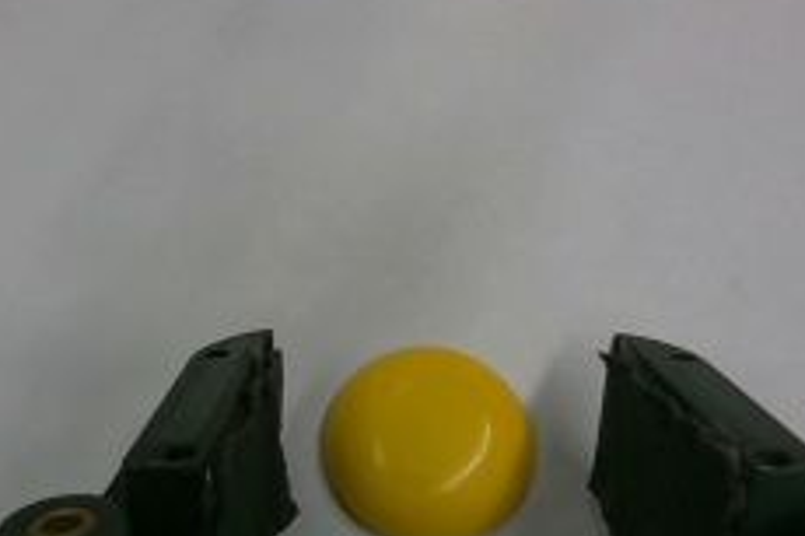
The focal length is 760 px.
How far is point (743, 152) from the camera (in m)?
0.131
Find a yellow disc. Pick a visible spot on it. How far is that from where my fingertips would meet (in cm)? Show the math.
Where the fingertips would meet: at (435, 418), depth ≈ 11.4 cm
Yellow disc: at (425, 439), depth ≈ 10.6 cm
Forward = object depth - fingertip depth = 10.6 - 11.4 = -0.8 cm
Right of the fingertips ≈ -0.2 cm
Down from the fingertips ≈ 0.2 cm
Total distance = √(forward² + right² + down²) = √((-0.8)² + (-0.2)² + 0.2²) = 0.8 cm
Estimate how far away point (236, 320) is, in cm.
11.9
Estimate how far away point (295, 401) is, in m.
0.114
